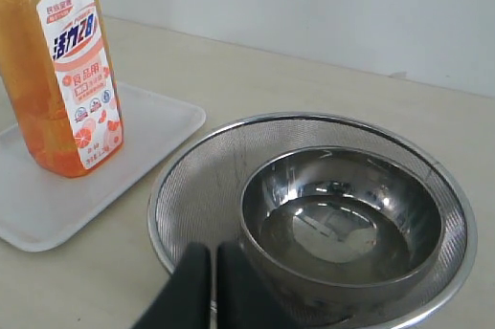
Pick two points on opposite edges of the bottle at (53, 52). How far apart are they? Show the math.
Physical size ≈ 9.7 cm
Edge pixels: (0, 71), (104, 35)
Size in pixels = sqrt((104 - 0)^2 + (71 - 35)^2) = 110 px
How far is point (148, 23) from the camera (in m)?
0.809
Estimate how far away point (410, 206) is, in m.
0.341
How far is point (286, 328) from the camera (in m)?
0.079
